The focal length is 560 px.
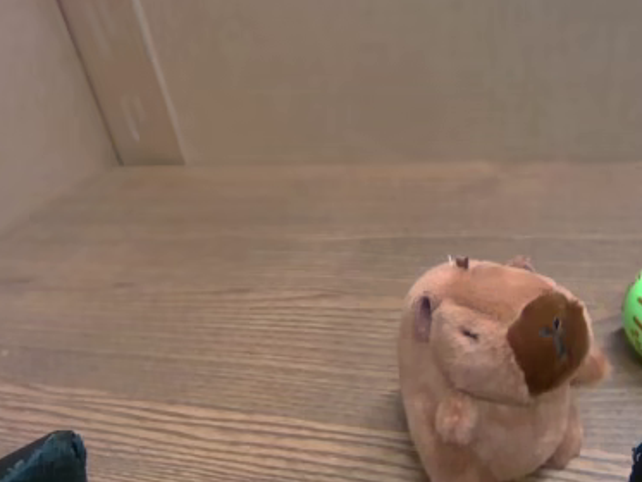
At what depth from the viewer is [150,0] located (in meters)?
0.618

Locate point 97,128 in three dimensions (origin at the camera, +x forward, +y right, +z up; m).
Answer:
(0.734, -0.281, 0.142)

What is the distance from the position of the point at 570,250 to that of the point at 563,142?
0.180m

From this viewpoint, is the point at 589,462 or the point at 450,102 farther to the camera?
the point at 450,102

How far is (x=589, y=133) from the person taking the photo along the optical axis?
1.773 ft

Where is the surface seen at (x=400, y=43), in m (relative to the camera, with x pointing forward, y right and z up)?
(0.555, 0.079, 0.194)

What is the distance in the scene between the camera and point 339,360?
13.98 inches

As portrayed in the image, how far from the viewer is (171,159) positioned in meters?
0.717

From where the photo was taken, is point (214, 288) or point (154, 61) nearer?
point (214, 288)

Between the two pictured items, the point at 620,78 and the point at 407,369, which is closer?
the point at 407,369

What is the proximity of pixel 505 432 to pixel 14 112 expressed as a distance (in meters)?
0.609

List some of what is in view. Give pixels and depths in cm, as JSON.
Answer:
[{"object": "brown plush animal", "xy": [493, 379], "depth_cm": 20.9}]

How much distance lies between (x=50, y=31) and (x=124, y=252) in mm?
306

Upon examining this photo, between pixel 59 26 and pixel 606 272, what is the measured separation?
2.110 feet

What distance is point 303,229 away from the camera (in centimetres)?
51.7

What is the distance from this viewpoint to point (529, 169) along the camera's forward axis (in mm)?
556

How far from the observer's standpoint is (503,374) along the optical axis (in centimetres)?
20.6

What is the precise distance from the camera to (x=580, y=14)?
49.1 cm
